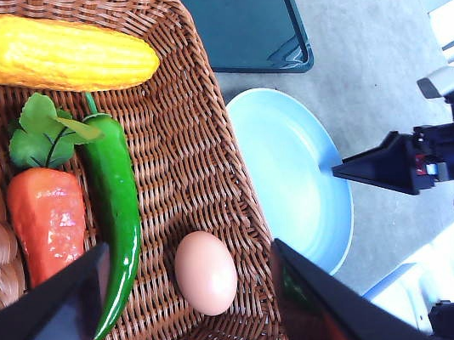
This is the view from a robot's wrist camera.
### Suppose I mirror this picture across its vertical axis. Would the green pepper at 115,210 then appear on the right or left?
right

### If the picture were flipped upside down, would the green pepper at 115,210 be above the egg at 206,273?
no

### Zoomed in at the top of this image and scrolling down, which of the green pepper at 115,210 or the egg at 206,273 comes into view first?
the green pepper

